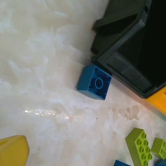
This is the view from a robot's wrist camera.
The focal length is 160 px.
Jaw opening for the lone blue brick seen at (94,81)?
~0.037 metres

At what distance from the camera does the lone blue brick seen at (94,81) appear?
~0.190 metres

